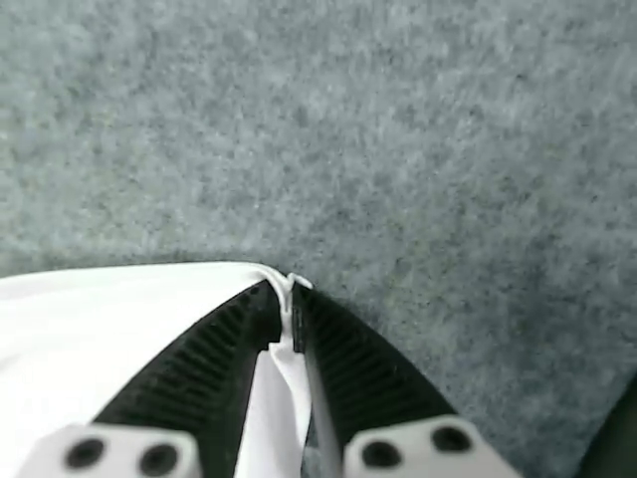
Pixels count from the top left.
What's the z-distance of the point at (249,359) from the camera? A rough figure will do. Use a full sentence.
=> The depth of the point at (249,359) is 10 cm.
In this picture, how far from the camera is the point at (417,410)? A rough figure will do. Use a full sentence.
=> From the viewpoint of this photo, the point at (417,410) is 9 cm away.
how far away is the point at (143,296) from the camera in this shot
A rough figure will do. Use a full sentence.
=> The depth at the point at (143,296) is 12 cm.
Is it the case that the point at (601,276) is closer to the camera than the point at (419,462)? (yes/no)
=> No.
